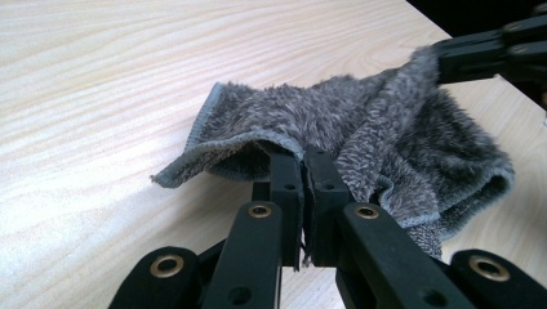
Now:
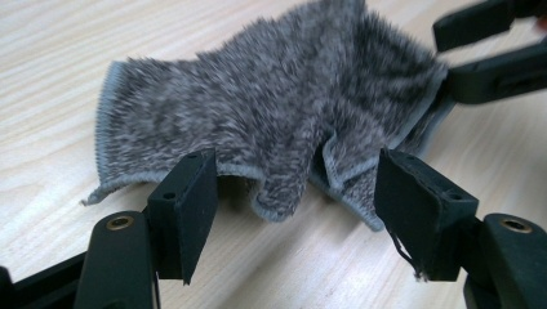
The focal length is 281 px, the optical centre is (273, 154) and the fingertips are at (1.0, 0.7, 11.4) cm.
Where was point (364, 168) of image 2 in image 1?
[416, 222]
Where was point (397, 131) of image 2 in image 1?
[439, 203]
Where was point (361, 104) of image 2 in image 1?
[414, 167]
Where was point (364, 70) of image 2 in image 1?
[422, 138]
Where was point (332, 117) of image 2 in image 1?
[388, 171]
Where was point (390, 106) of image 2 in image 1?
[437, 178]
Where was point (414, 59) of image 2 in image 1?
[472, 143]
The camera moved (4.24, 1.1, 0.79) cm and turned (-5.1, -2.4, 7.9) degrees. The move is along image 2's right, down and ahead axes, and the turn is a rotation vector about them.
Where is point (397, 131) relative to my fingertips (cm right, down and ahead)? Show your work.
Match in image 1: (439, 203)
Lens distortion: small
With the camera's turn undone = (439, 203) rotated by (5.1, 2.4, -7.9) degrees = (457, 154)
Parallax in x = 457 − 397 = 60 px
Pixels from centre = 457 − 273 = 184 px
Depth = (focal length × move right − pixels from centre × move ahead) / parallax = (281 × 4.24 − 184 × 0.79) / 60 = (1191.44 − 145.36) / 60 = 1046.08 / 60 = 17.4 cm
Right of the camera = (x − centre x) × depth / focal length = (397 − 273) × 17.4 / 281 = 7.7 cm
Down from the camera = (y − centre y) × depth / focal length = (131 − 154) × 17.4 / 281 = -1.4 cm
From the fingertips = (right, down, depth) − fingertips = (7.7, -1.4, 17.4) − (1.0, 0.7, 11.4) = (6.7, -2.1, 6.0) cm
Between the fingers? no
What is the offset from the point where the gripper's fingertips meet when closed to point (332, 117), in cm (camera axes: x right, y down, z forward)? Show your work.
Match in image 1: (388, 171)
Lens distortion: small
With the camera's turn undone = (388, 171) rotated by (5.1, 2.4, -7.9) degrees = (402, 129)
Parallax in x = 402 − 332 = 70 px
Pixels from centre = 402 − 273 = 129 px
Depth = (focal length × move right − pixels from centre × move ahead) / parallax = (281 × 4.24 − 129 × 0.79) / 70 = (1191.44 − 101.91) / 70 = 1089.53 / 70 = 15.6 cm
Right of the camera = (x − centre x) × depth / focal length = (332 − 273) × 15.6 / 281 = 3.3 cm
Down from the camera = (y − centre y) × depth / focal length = (117 − 154) × 15.6 / 281 = -2.1 cm
From the fingertips = (right, down, depth) − fingertips = (3.3, -2.1, 15.6) − (1.0, 0.7, 11.4) = (2.3, -2.8, 4.2) cm
Between the fingers? no
